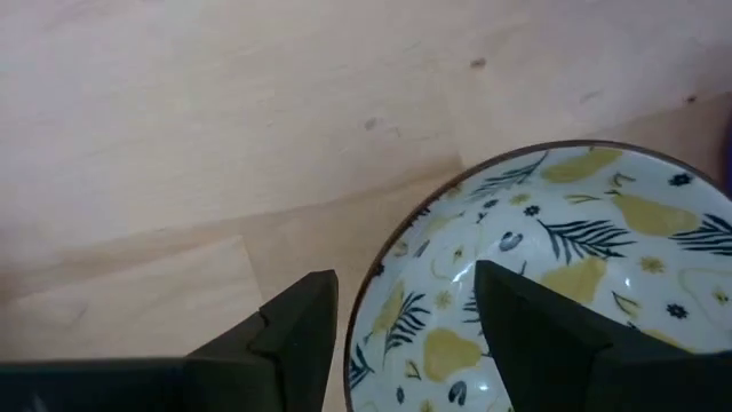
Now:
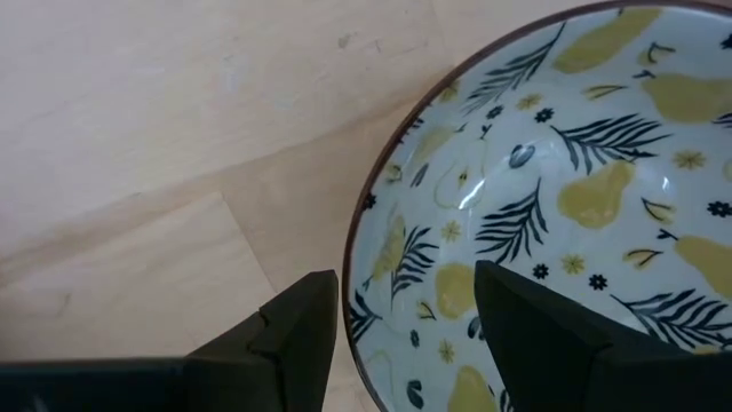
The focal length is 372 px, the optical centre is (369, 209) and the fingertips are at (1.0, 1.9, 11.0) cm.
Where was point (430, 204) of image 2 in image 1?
[427, 273]
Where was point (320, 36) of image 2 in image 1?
[350, 117]
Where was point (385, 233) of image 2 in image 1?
[386, 296]
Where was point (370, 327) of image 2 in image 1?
[363, 379]
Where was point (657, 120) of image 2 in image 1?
[625, 228]
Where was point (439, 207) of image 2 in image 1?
[435, 277]
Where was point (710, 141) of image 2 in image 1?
[668, 252]
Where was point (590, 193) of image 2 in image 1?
[568, 281]
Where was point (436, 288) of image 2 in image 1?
[424, 350]
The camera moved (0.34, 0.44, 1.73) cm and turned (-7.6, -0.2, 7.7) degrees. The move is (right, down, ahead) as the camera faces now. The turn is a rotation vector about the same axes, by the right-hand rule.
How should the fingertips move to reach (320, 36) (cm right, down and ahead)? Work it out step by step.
Same point in image 1: (350, 117)
Lens distortion: small
Corrected for the turn = (350, 117) rotated by (7.6, 0.2, -7.7) degrees = (334, 66)
Parallax in y = 66 - 36 = 30 px
Pixels from centre = 66 - 209 = -143 px
Depth = (focal length * move down - pixels from centre * move ahead) / parallax = (372 * 0.44 - (-143) * 1.73) / 30 = (163.68 - (-247.39)) / 30 = 411.07 / 30 = 13.7 cm
Right of the camera = (x - centre x) * depth / focal length = (320 - 369) * 13.7 / 372 = -1.8 cm
Down from the camera = (y - centre y) * depth / focal length = (36 - 209) * 13.7 / 372 = -6.4 cm
Offset = (right, down, depth) - fingertips = (-1.8, -6.4, 13.7) - (1.0, 1.9, 11.0) = (-2.8, -8.3, 2.7) cm
If I closed now, would that point be between the fingertips? no
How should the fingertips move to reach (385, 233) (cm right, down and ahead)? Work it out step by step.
Same point in image 1: (386, 296)
Lens distortion: small, but the shift is too small to rely on once the turn is undone
Depth ~ 10.4 cm
Right of the camera = (x - centre x) * depth / focal length = (385 - 369) * 10.4 / 372 = 0.4 cm
Down from the camera = (y - centre y) * depth / focal length = (233 - 209) * 10.4 / 372 = 0.7 cm
Offset = (right, down, depth) - fingertips = (0.4, 0.7, 10.4) - (1.0, 1.9, 11.0) = (-0.6, -1.2, -0.6) cm
If I closed now, would that point be between the fingertips? maybe
